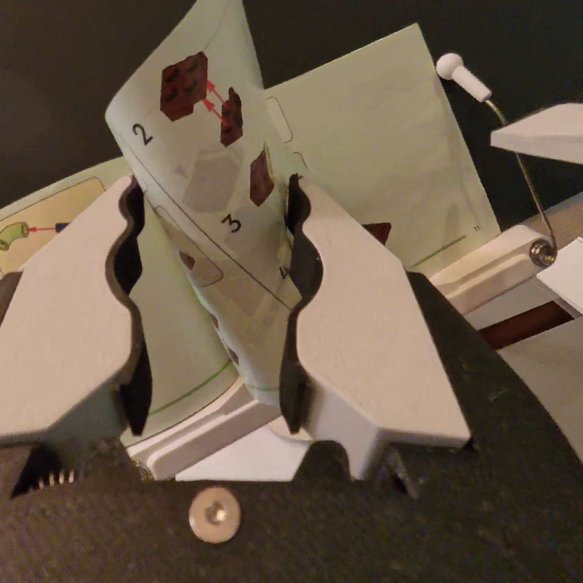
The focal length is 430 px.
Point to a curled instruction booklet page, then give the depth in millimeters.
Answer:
(199,156), 98 millimeters

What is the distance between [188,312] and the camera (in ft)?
0.56

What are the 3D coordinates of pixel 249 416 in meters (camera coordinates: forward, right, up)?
(0.173, -0.018, -0.046)

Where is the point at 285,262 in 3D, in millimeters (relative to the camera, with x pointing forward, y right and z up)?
(131, -3, 10)

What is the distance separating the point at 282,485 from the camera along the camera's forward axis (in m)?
0.06

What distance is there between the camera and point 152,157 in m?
0.10

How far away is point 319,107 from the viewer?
0.571 ft

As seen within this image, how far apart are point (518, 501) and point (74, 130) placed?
167mm

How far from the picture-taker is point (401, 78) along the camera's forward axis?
18.2 cm

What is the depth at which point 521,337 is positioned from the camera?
34.7 centimetres

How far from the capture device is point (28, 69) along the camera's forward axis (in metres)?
0.14

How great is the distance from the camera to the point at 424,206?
19.5 centimetres

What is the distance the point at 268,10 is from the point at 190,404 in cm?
16.4
